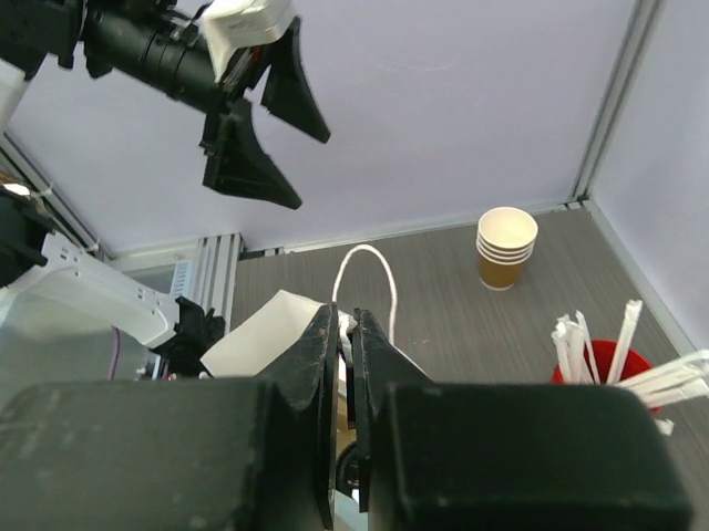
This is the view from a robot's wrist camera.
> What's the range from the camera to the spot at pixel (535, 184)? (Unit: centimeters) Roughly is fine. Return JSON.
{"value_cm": 90}
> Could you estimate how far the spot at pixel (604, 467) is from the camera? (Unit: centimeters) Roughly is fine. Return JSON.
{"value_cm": 3}
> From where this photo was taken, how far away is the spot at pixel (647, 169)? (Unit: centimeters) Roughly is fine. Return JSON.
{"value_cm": 71}
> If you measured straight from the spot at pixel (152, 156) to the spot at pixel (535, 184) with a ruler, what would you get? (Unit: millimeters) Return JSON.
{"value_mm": 744}
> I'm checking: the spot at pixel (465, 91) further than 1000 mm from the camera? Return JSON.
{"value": false}
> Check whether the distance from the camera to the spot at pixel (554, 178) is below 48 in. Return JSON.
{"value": true}
